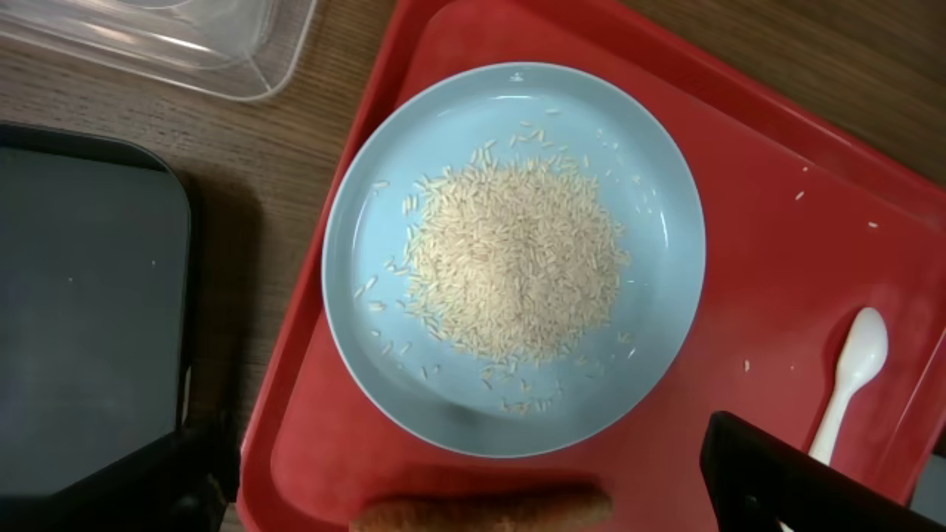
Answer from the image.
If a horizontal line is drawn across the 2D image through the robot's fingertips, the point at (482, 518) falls below it.
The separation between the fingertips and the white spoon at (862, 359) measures 31cm.
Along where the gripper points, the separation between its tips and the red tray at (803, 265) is 18cm.
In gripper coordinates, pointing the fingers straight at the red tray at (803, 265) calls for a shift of 19cm to the right and 5cm down.
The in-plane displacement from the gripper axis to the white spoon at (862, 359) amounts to 24cm to the right and 11cm down.
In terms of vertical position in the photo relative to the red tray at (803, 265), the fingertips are further down.
